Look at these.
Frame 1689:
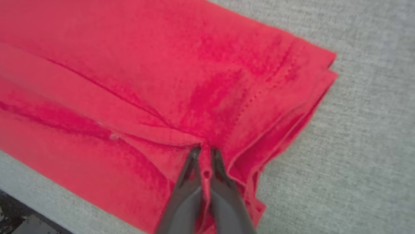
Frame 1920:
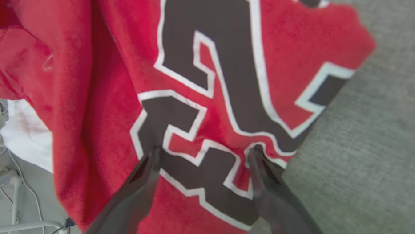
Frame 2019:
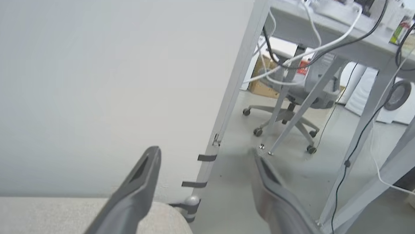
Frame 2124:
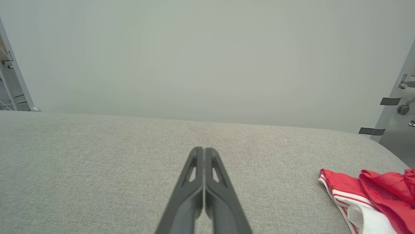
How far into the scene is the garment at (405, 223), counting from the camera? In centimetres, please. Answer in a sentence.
Relative to the camera, the garment at (405, 223) sits at a depth of 22.3 centimetres.
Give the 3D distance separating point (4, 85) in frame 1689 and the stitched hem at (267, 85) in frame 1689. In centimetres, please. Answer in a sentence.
The estimated distance from the stitched hem at (267, 85) in frame 1689 to point (4, 85) in frame 1689 is 18.0 centimetres.
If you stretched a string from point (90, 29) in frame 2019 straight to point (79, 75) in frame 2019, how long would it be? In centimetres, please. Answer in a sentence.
Point (90, 29) in frame 2019 and point (79, 75) in frame 2019 sit about 8.8 centimetres from each other.
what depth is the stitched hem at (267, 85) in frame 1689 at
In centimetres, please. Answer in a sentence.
The range from the camera to the stitched hem at (267, 85) in frame 1689 is 10.2 centimetres.
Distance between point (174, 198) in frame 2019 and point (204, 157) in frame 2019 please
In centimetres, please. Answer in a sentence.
Taking depth into account, point (174, 198) in frame 2019 and point (204, 157) in frame 2019 are 16.6 centimetres apart.
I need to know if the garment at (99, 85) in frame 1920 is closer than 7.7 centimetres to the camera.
No
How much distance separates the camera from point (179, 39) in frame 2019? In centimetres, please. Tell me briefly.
Point (179, 39) in frame 2019 is at a depth of 40.6 centimetres.
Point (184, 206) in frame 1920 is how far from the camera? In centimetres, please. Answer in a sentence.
The picture puts point (184, 206) in frame 1920 at a depth of 10.6 centimetres.
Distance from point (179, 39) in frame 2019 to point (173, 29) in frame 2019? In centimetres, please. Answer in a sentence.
A string stretched from point (173, 29) in frame 2019 to point (179, 39) in frame 2019 would measure 2.0 centimetres.
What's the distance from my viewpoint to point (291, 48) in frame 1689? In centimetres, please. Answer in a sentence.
Point (291, 48) in frame 1689 has a depth from the camera of 10.2 centimetres.
